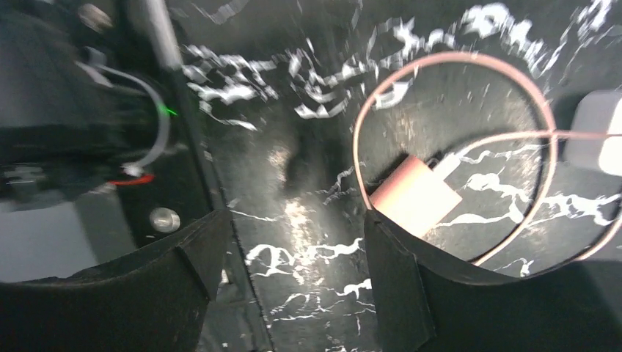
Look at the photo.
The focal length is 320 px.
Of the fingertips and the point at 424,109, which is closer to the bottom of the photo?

The fingertips are nearer the bottom of the photo than the point at 424,109.

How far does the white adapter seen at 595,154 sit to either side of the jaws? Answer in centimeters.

17.8 cm to the right to line up with the white adapter seen at 595,154.

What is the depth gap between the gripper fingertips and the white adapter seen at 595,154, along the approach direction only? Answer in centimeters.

Something like 4.8 cm.

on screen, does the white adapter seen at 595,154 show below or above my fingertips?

In the photo, the white adapter seen at 595,154 is above the fingertips.

